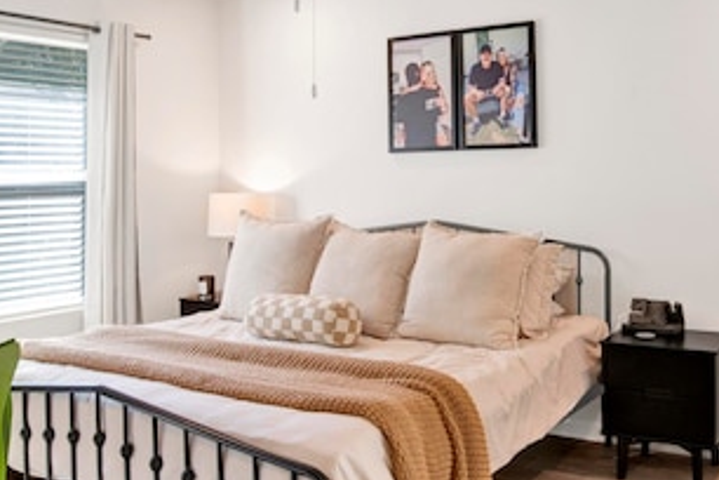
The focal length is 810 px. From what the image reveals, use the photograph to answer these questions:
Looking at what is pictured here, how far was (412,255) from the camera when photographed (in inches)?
157

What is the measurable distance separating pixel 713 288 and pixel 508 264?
1.02 metres

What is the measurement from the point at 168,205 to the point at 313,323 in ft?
6.59

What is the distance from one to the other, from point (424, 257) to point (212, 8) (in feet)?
8.73

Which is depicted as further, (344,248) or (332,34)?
(332,34)

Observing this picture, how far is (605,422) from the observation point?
3.61 metres

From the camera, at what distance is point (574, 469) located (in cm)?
377

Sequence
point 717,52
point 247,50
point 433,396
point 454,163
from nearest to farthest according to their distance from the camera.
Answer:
1. point 433,396
2. point 717,52
3. point 454,163
4. point 247,50

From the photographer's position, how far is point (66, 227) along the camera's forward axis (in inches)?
192

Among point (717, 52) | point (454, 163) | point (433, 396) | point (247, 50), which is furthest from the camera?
point (247, 50)

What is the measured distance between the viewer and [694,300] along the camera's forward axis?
12.4 ft

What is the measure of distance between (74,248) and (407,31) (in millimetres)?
2278

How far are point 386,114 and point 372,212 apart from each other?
59 cm

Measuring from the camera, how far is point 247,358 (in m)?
3.31

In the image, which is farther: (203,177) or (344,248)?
(203,177)

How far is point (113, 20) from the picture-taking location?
16.2 ft

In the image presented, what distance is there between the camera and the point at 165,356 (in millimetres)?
3382

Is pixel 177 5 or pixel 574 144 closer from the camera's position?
pixel 574 144

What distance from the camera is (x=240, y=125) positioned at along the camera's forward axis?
5.49 m

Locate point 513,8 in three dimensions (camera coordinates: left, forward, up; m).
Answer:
(-0.83, 4.23, 1.25)

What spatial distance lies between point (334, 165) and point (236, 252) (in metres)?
0.92

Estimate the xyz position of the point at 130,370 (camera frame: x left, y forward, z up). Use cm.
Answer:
(82, 316, -47)

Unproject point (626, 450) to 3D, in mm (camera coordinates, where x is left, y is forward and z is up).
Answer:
(-1194, 3581, -936)
